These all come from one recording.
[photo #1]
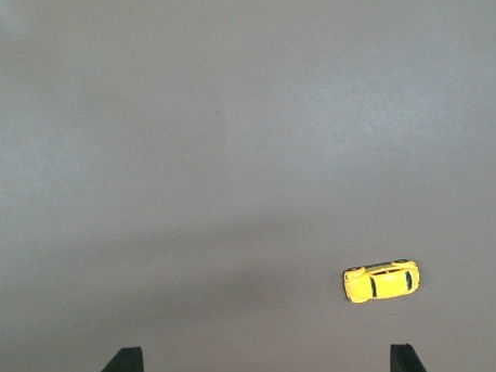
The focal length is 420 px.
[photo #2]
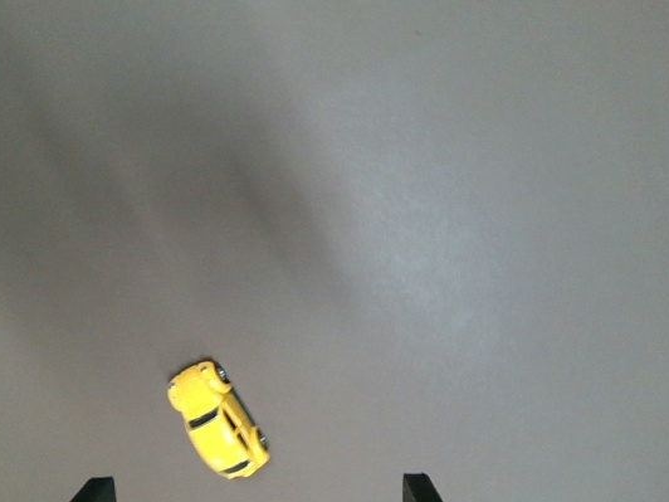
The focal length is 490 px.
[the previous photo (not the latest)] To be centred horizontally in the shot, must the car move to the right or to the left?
left
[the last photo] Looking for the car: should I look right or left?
left
